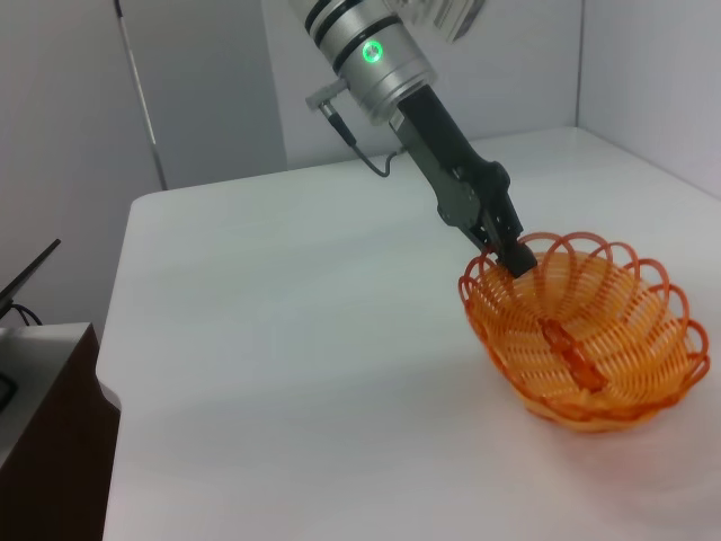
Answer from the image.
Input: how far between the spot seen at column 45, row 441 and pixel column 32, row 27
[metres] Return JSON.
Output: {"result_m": 0.62}
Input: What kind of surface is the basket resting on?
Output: A smooth white tabletop
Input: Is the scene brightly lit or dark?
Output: Bright
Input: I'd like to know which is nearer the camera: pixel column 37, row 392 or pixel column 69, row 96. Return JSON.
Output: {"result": "pixel column 37, row 392"}
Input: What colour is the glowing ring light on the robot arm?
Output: Green
